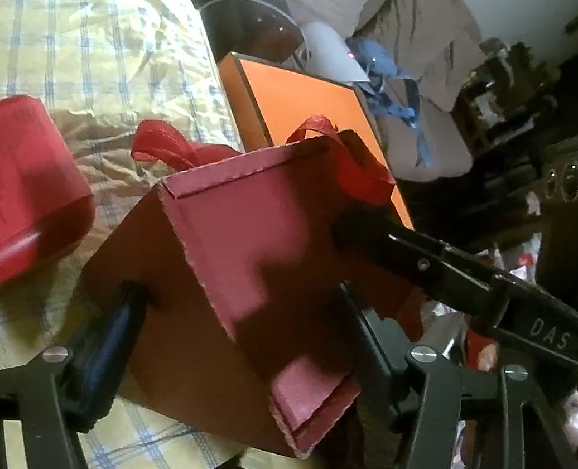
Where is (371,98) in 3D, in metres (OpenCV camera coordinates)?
(0.279, -0.430, 1.034)

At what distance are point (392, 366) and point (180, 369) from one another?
8.2 centimetres

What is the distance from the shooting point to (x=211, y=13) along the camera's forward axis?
46.3 cm

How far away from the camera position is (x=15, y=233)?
3.87 inches

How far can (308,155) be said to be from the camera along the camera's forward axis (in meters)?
0.147

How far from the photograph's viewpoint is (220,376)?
0.107 m

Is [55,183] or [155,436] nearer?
[55,183]

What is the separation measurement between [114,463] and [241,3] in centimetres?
56.7

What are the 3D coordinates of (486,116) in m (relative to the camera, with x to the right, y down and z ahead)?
(1.492, -0.811, 2.142)

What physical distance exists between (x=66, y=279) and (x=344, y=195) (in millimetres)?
153

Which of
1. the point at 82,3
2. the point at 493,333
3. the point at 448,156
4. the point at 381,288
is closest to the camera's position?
the point at 493,333

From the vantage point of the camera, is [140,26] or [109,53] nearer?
[109,53]

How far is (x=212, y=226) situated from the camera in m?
0.104

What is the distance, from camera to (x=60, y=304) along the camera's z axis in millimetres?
153

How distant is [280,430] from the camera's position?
9.7 centimetres

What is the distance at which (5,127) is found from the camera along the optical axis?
0.334ft

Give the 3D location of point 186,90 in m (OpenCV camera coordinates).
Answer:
(-0.083, -0.119, 0.258)

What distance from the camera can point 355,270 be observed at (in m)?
0.146

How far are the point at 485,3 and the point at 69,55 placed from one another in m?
2.312

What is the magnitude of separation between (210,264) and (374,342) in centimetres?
5.2

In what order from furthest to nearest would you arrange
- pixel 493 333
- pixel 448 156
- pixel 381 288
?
pixel 448 156
pixel 381 288
pixel 493 333

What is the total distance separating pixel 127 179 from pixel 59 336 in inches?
4.29

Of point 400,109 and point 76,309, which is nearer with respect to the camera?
point 76,309
